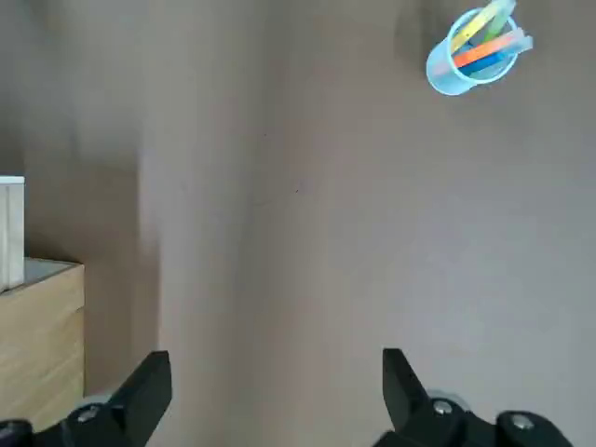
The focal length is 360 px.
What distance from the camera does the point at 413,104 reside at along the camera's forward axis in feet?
1.806

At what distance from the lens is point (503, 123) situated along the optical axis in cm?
54.9

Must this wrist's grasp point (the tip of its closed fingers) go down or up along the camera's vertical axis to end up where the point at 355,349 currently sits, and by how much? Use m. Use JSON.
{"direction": "down", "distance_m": 0.159}

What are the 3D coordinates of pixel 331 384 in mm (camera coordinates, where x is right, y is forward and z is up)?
(57, 629, -278)

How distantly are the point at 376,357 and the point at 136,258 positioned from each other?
444 mm

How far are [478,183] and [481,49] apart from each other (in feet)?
0.654

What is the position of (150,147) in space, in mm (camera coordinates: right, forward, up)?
(-240, 580, 125)

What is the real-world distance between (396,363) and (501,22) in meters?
0.474

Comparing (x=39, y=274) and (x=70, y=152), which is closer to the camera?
(x=39, y=274)

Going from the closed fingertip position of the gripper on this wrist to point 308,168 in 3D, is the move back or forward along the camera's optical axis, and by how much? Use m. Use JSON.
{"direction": "forward", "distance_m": 0.417}

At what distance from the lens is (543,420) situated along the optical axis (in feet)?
0.295

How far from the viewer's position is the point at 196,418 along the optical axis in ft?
2.140

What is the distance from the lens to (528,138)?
1.805ft

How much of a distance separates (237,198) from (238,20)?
0.272m

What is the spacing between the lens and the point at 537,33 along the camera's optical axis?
1.729 feet

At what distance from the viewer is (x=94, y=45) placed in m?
0.560

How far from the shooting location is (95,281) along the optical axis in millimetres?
620

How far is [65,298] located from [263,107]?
17.28 inches

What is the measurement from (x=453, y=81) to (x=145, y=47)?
459mm

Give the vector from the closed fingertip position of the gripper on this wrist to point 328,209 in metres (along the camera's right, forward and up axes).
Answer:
(0.055, 0.426, 0.081)

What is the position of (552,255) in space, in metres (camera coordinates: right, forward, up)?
(0.408, 0.576, -0.049)

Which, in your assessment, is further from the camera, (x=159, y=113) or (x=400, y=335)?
(x=400, y=335)

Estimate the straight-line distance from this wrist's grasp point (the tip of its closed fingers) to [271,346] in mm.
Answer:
495

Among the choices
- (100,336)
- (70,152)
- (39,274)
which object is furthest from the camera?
(100,336)

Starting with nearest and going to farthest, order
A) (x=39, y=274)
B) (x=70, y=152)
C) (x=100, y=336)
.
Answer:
1. (x=39, y=274)
2. (x=70, y=152)
3. (x=100, y=336)

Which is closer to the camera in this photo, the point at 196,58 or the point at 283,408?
the point at 196,58

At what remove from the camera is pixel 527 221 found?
0.570m
